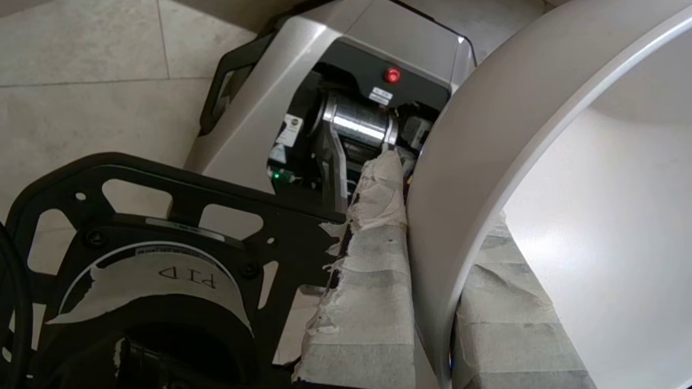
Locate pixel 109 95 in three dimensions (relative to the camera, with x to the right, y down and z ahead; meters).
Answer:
(-0.498, -0.209, 1.076)

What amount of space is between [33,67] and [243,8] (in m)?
0.431

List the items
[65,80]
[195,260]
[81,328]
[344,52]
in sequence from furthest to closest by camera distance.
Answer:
1. [65,80]
2. [344,52]
3. [195,260]
4. [81,328]

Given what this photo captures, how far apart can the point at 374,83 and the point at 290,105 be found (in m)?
0.163

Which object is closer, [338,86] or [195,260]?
[195,260]

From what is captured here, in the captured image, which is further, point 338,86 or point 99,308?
point 338,86

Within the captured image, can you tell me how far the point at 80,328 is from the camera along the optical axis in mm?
200

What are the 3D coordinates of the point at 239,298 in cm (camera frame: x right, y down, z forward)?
(-5.8, 5.6, 27.2)

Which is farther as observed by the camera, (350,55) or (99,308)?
(350,55)

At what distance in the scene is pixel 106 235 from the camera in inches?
10.55

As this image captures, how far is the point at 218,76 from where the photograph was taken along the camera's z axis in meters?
0.891

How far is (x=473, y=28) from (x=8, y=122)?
1042 mm

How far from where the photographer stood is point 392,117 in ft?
3.337

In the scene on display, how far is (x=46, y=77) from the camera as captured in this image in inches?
40.77

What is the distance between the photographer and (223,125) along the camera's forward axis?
3.004 feet

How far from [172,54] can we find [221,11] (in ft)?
0.453

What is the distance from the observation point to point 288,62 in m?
0.883

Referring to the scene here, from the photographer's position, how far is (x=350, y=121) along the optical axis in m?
1.002

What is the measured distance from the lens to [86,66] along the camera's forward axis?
104.2 centimetres

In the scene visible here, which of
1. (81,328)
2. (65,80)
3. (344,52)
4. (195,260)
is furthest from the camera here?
(65,80)

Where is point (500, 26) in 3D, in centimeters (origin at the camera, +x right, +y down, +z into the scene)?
(38.1, -41.5, 120.1)

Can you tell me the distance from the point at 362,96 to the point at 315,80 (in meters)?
0.093

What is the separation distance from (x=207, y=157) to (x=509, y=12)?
2.630 ft
